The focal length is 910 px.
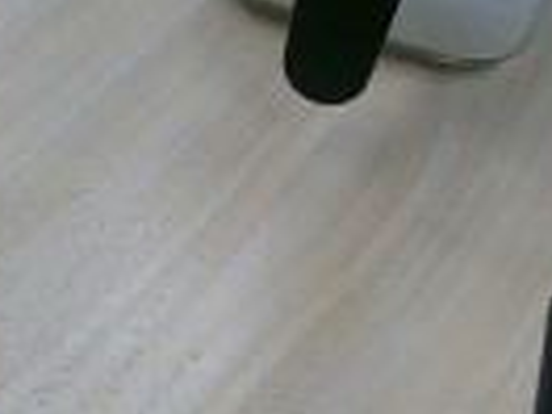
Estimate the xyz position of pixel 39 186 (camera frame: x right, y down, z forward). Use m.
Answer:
(-0.045, -0.004, 0.169)

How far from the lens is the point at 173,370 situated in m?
0.151

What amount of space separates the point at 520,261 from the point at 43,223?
0.088 meters

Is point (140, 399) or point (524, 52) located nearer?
point (140, 399)

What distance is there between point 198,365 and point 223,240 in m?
0.026

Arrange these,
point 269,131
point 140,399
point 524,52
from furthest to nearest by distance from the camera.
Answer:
point 524,52, point 269,131, point 140,399

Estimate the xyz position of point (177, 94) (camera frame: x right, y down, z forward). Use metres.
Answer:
(-0.021, -0.023, 0.187)

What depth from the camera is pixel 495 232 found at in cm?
17.9

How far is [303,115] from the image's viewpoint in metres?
0.188

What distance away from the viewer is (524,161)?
0.190 m

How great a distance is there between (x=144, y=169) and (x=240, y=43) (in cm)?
4.0

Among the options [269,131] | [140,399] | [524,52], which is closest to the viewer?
[140,399]

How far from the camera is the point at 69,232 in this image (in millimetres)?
164

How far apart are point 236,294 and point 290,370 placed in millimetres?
17

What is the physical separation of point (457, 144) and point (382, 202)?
0.074 ft

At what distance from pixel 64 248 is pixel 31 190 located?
0.015 metres

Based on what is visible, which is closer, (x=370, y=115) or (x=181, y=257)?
(x=181, y=257)

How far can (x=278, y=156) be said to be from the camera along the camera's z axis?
18.1 centimetres

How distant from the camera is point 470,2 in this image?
189 millimetres

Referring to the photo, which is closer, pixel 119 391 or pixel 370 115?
pixel 119 391

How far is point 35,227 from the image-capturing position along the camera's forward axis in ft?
0.536

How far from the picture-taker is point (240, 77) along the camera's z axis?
192 mm

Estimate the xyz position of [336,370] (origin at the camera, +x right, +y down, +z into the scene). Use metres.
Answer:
(0.010, 0.028, 0.156)
